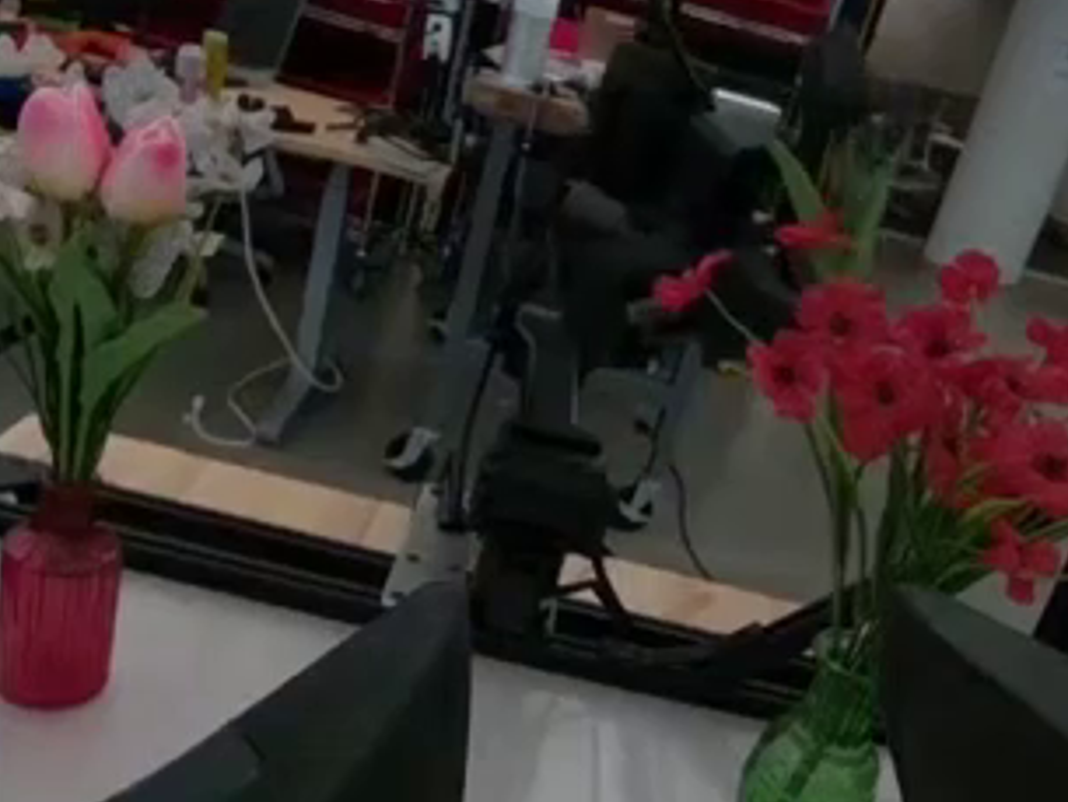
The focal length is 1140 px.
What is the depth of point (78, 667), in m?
0.61
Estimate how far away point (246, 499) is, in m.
0.85
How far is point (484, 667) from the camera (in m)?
0.75
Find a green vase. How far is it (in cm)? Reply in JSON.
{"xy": [814, 758], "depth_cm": 60.4}
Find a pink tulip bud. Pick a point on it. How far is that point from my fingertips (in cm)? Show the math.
Where the fingertips would meet: pixel (690, 646), depth ~ 11.0 cm
Pink tulip bud: pixel (61, 120), depth ~ 44.3 cm
Ahead = object depth - fingertip depth = 44.3 - 11.0 = 33.3 cm
Right of the fingertips ~ -21.6 cm
Down from the fingertips ~ -14.8 cm
Distance = sqrt(ahead**2 + right**2 + down**2) = sqrt(33.3**2 + (-21.6)**2 + (-14.8)**2) = 42.4 cm
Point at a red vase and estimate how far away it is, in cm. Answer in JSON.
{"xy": [61, 565], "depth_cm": 57.6}
